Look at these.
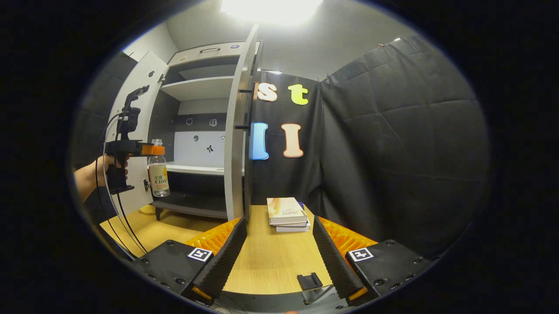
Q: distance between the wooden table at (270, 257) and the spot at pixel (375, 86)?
~118.8cm
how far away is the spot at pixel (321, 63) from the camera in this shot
~114.1cm
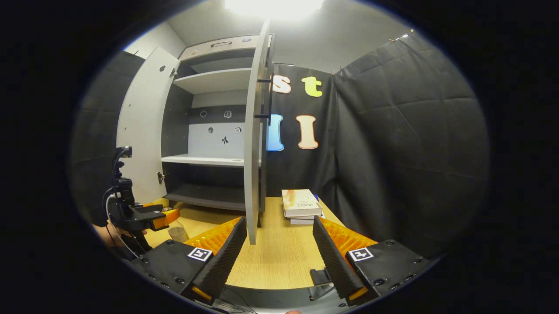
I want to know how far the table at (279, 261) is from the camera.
~37.8cm
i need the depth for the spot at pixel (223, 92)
~73.8cm
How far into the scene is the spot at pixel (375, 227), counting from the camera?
~65.6cm
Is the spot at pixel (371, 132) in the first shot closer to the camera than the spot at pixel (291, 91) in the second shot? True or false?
true
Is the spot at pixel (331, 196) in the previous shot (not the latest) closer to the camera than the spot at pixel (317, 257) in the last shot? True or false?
false
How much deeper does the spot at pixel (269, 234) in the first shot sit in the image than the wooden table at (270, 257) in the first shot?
~16.6cm
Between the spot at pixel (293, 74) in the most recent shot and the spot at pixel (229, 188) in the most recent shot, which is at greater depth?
the spot at pixel (293, 74) in the most recent shot
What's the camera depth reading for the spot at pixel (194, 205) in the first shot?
~59.3cm
